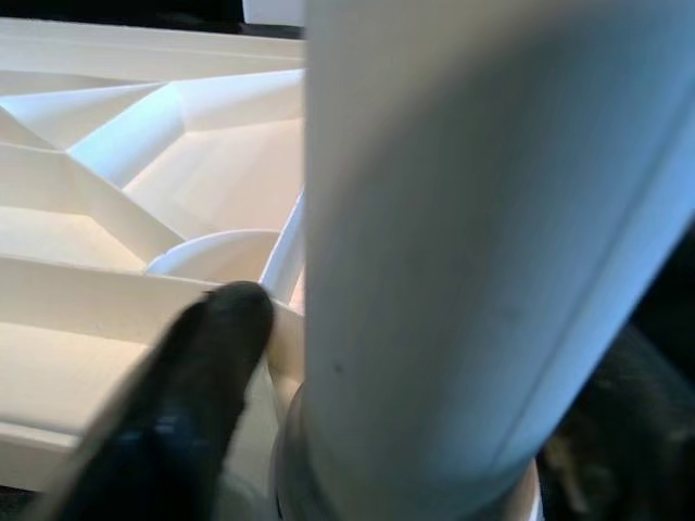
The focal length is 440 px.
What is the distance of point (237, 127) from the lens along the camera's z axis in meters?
0.223

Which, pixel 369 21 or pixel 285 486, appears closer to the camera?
pixel 369 21

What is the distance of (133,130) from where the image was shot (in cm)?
19.4

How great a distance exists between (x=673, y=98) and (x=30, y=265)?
0.413 ft

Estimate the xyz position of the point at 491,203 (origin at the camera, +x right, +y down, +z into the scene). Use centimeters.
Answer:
(1.5, -0.5, 4.5)

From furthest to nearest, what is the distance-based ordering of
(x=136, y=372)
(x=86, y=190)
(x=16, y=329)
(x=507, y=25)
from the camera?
(x=86, y=190) > (x=16, y=329) > (x=136, y=372) > (x=507, y=25)

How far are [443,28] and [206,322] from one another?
0.059 meters

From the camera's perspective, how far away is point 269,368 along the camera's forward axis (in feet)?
0.330

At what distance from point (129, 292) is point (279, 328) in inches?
1.61

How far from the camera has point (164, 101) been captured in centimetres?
21.1

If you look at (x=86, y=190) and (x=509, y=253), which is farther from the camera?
(x=86, y=190)

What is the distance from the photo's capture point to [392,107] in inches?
1.77

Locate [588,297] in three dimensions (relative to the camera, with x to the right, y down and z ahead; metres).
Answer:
(0.030, 0.005, 0.054)

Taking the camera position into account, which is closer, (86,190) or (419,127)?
(419,127)

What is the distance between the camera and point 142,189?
0.588ft

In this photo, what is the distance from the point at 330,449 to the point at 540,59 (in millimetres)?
55

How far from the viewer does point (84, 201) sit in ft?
0.516

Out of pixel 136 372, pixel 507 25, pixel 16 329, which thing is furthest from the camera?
pixel 16 329

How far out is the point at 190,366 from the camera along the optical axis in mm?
66

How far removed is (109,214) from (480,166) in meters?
0.144

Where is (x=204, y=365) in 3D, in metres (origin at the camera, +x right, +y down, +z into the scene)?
(-0.022, 0.017, 0.068)

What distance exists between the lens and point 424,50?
4.2 centimetres

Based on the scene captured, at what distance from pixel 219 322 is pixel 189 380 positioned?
0.047ft
